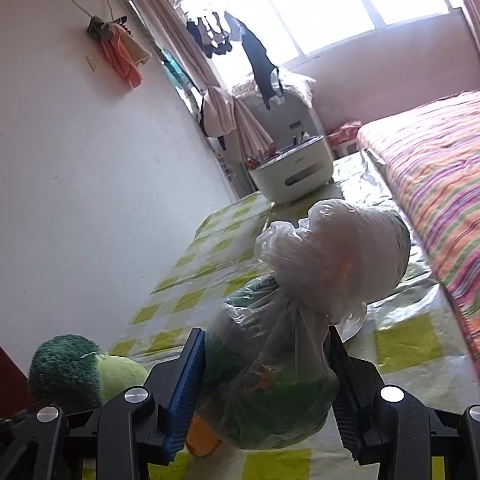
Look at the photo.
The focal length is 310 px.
Q1. What is the real-world size of the white container at pixel (300,170) at its longest?
A1. 204 millimeters

Q2. Looking at this photo, is the green plush toy at pixel (73,375) or the white container at pixel (300,170) farther from where the picture was taken?
A2. the white container

Q3. In this image, is the white container at pixel (300,170) narrower than 290 millimeters?
A3. yes

